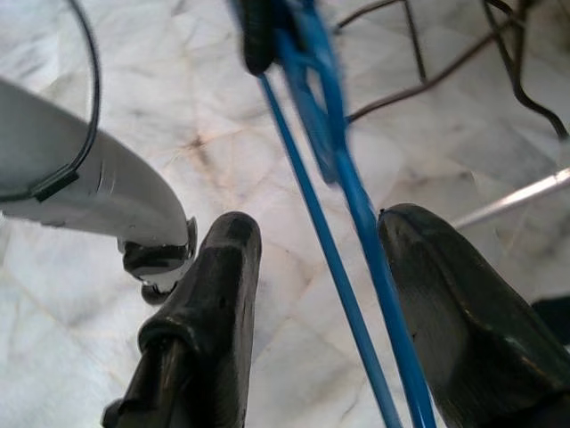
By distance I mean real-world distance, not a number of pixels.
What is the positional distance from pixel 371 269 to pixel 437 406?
0.044 metres

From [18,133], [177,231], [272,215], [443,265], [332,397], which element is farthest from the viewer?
[272,215]

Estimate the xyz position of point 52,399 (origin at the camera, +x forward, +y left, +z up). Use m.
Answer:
(0.698, 0.456, -0.371)

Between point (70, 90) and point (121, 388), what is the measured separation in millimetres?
848

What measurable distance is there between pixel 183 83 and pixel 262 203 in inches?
18.87

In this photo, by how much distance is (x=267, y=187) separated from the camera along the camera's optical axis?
0.906 m

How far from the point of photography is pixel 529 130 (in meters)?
0.991

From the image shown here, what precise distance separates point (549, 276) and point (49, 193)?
3.241 feet

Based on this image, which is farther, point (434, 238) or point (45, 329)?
point (45, 329)

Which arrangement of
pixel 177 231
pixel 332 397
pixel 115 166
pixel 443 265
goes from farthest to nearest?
pixel 332 397, pixel 177 231, pixel 115 166, pixel 443 265

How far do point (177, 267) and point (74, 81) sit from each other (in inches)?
35.57

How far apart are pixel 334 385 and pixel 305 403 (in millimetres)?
67

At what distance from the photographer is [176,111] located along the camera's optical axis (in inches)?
40.14

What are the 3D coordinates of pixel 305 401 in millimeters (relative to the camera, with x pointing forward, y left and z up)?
(696, -41, -374)

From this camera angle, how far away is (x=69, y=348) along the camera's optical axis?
2.427 ft

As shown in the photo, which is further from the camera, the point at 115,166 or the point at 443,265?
the point at 115,166

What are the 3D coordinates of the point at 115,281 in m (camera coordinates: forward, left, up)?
(0.802, 0.382, -0.160)

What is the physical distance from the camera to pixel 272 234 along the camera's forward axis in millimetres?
848

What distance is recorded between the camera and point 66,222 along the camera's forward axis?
30.5 cm

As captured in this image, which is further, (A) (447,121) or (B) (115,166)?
(A) (447,121)

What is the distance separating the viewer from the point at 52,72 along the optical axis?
3.569 ft

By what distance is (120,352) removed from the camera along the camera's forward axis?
736 mm

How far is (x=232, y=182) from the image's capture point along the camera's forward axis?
0.913 metres
